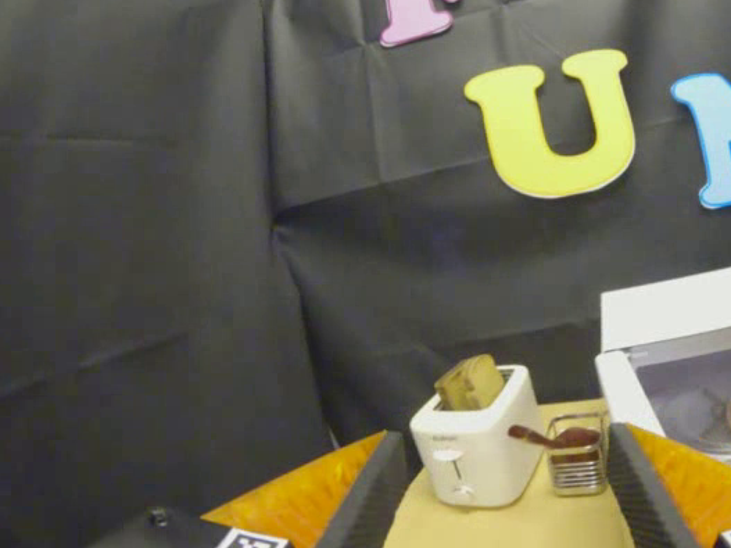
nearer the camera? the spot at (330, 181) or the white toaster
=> the white toaster
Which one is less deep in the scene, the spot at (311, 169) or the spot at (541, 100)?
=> the spot at (541, 100)
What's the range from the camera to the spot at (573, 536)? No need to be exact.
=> approximately 427 mm
